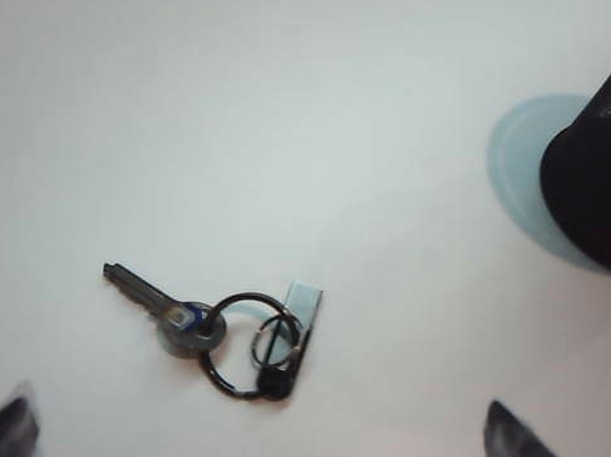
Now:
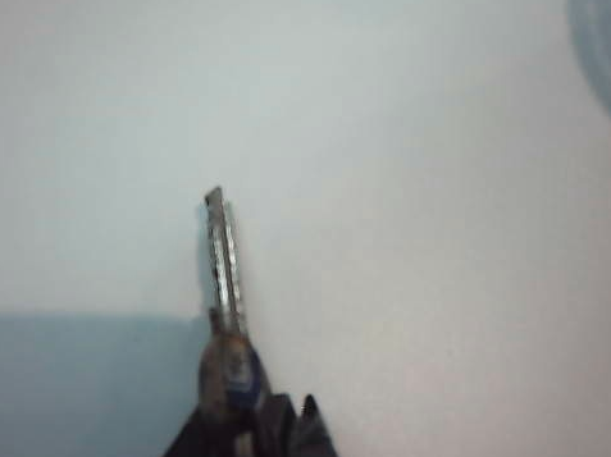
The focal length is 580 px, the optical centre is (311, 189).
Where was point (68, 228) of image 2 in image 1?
[200, 243]
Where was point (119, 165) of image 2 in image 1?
[229, 214]
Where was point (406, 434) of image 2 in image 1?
[368, 370]
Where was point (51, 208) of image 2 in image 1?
[192, 231]
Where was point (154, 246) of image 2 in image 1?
[243, 257]
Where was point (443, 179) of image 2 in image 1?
[404, 240]
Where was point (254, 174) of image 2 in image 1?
[299, 226]
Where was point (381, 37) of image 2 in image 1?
[377, 161]
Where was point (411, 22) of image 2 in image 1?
[395, 154]
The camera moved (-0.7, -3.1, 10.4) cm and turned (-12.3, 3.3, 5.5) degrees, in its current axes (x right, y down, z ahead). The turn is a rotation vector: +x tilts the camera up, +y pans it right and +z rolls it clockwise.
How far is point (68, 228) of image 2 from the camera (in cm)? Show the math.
Same point in image 1: (200, 243)
Lens distortion: small
With the camera's turn undone = (200, 243) rotated by (12.3, -3.3, -5.5) degrees = (164, 130)
Parallax in y = 130 - 228 = -98 px
Pixels from centre = 130 - 189 = -59 px
Depth = (focal length × move down - pixels from centre × move ahead) / parallax = (580 × (-3.1) - (-59) × 10.4) / (-98) = (-1798 - (-613.6)) / (-98) = -1184.4 / (-98) = 12.1 cm
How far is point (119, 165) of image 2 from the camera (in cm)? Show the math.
Same point in image 1: (229, 214)
Lens distortion: small
With the camera's turn undone = (229, 214) rotated by (12.3, -3.3, -5.5) degrees = (190, 98)
Parallax in x = 190 - 119 = 71 px
Pixels from centre = 190 - 311 = -121 px
Depth = (focal length × move right - pixels from centre × move ahead) / parallax = (580 × (-0.7) - (-121) × 10.4) / 71 = (-406 - (-1258.4)) / 71 = 852.4 / 71 = 12.0 cm
